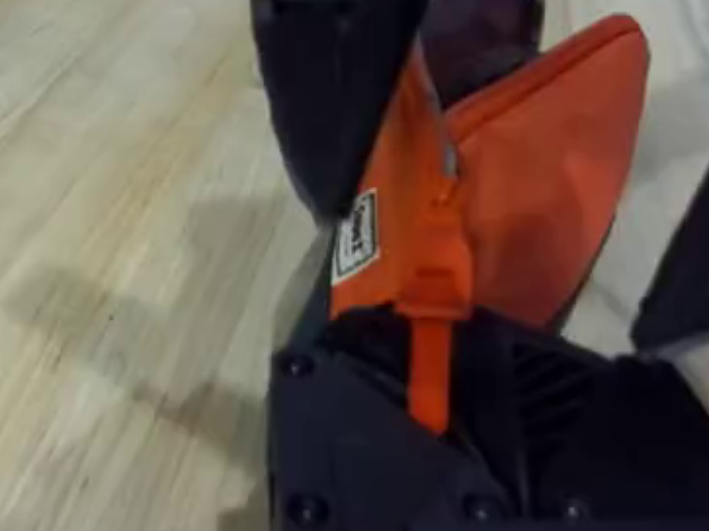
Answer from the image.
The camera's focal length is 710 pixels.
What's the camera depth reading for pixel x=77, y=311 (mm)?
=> about 253 mm
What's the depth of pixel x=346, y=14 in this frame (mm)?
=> about 159 mm
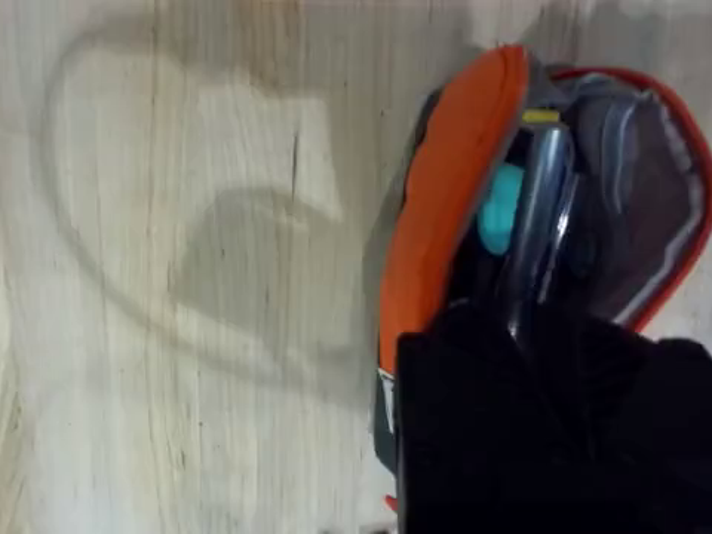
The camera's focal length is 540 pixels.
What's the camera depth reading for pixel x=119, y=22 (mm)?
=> about 248 mm
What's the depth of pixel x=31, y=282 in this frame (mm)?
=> about 275 mm
